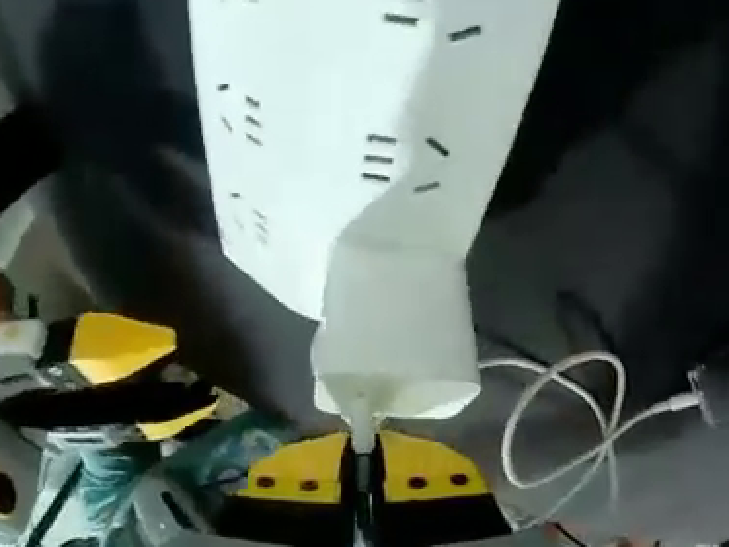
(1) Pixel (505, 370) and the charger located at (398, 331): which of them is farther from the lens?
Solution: pixel (505, 370)
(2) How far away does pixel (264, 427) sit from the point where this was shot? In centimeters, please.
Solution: 46.7 centimeters
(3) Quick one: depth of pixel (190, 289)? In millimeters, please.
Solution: 290 millimeters
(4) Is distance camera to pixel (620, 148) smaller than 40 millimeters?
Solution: no
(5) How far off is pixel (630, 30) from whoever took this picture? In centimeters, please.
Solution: 8.0 centimeters
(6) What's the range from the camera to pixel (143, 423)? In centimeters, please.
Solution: 16.8 centimeters
